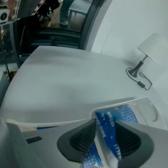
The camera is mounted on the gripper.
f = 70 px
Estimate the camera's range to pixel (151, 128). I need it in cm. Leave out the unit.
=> 4
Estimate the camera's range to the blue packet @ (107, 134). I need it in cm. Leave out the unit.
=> 9
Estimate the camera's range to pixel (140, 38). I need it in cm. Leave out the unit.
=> 43
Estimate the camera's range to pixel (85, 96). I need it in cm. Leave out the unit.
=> 24
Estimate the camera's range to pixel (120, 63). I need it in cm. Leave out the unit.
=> 53
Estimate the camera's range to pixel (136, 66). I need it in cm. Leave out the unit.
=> 41
